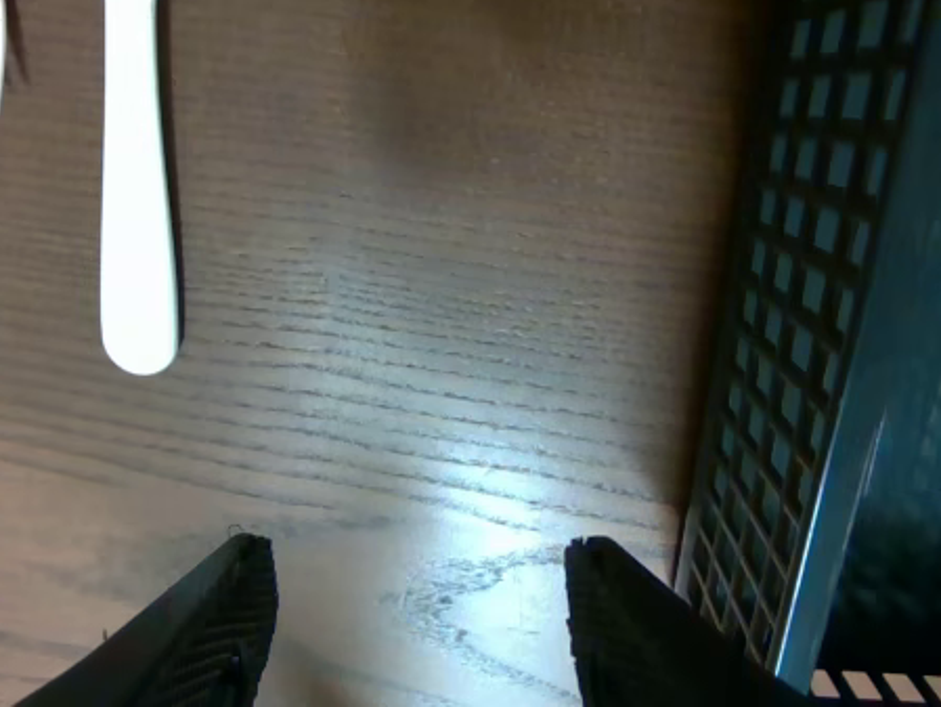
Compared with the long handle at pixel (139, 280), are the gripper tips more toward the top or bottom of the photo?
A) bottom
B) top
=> A
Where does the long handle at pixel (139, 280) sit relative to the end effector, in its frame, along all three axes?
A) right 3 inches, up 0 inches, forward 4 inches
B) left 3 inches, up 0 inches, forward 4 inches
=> B
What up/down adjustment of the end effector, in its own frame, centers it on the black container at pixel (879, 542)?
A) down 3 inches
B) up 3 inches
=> A
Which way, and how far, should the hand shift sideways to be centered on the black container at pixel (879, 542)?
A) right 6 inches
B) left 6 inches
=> A
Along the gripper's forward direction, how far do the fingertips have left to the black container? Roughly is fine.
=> 3 inches
